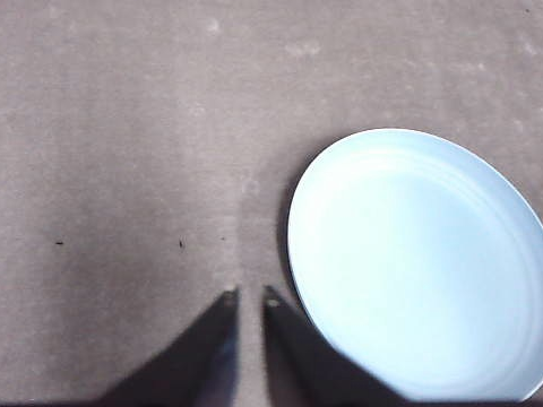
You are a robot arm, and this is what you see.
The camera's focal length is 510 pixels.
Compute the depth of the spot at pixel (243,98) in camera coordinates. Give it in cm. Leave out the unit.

40.0

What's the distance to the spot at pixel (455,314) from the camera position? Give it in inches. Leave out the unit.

14.0

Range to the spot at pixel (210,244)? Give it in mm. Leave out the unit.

336

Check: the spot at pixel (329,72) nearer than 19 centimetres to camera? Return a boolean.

false

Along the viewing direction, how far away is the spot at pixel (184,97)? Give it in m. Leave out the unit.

0.385

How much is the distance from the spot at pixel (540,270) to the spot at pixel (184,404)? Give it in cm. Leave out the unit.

35.7

